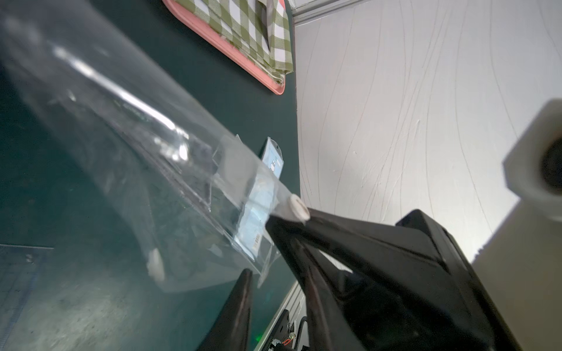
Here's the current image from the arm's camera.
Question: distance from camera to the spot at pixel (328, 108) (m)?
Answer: About 0.585 m.

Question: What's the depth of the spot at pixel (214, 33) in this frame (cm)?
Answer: About 27.2 cm.

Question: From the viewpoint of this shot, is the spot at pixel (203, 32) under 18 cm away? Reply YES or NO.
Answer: NO.

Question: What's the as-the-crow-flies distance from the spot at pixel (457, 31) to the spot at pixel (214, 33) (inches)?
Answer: About 21.3 in.

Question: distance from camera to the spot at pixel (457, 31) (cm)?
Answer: About 44.7 cm.

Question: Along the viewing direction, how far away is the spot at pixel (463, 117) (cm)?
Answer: About 45.4 cm.

